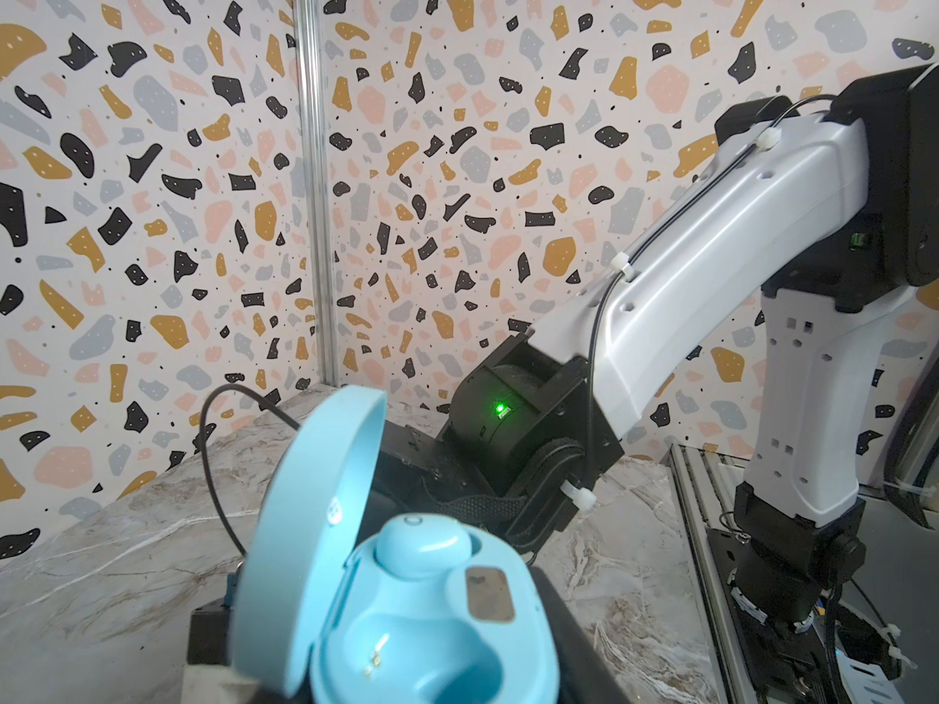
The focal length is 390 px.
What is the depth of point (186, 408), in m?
0.630
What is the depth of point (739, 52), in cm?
53.2
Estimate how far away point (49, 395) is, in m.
0.463
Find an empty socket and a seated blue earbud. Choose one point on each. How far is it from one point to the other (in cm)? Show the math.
Empty socket: pixel (415, 640), depth ~ 6.8 cm
Seated blue earbud: pixel (420, 541), depth ~ 8.2 cm
Offset in the image plane ~ 1.0 cm
Depth offset = 8.2 - 6.8 = 1.4 cm
Straight-line distance = sqrt(offset in the image plane**2 + depth offset**2) = sqrt(1.0**2 + 1.4**2) = 1.7 cm
